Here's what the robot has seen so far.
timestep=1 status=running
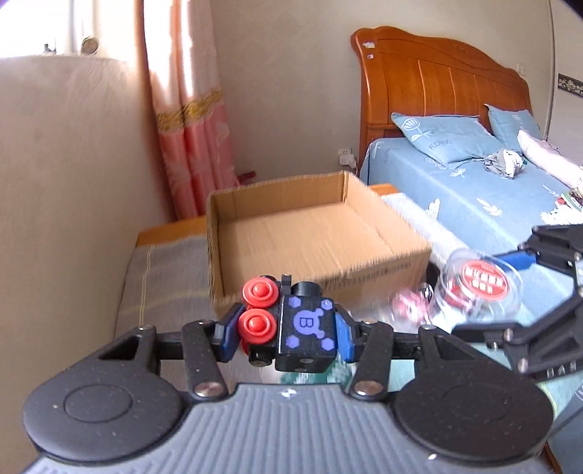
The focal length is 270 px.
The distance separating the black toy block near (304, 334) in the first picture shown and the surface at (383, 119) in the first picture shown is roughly 138 centimeters.
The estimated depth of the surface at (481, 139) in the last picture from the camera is 111 centimeters.
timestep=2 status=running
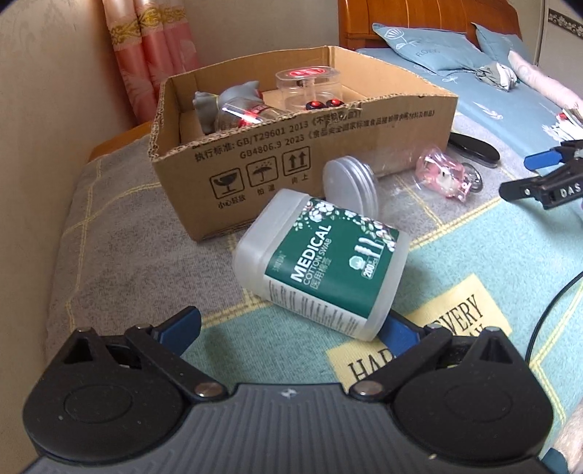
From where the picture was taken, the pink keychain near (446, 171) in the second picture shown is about 20 centimeters away.
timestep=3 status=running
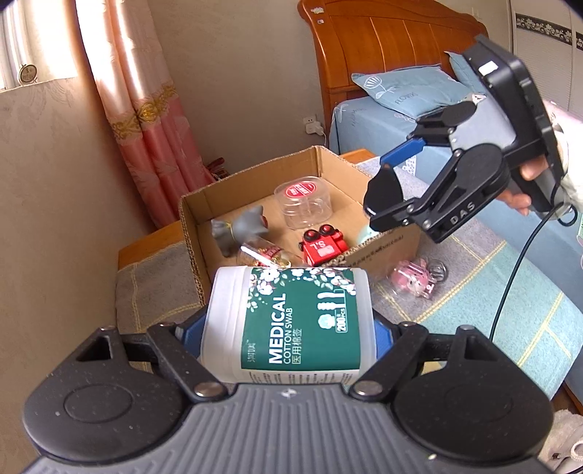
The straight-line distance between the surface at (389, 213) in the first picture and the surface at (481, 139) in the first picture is 128 centimeters.
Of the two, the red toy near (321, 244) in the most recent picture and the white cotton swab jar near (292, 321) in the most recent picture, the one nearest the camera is the white cotton swab jar.
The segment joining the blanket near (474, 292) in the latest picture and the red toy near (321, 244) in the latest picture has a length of 20 centimeters.
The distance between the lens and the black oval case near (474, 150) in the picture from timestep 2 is 24 centimeters.
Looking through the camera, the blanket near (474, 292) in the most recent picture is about 28 centimeters away.
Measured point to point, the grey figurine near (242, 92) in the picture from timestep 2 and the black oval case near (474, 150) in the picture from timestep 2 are 26 centimeters apart.
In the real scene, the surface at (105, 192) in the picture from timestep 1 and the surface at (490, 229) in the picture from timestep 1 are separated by 93 centimeters, point to point.
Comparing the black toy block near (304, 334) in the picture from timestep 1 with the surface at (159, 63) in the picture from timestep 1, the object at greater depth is the surface at (159, 63) in the picture from timestep 1.
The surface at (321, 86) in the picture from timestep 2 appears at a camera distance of 27 centimeters.
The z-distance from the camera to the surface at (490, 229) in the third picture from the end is 64 centimeters.
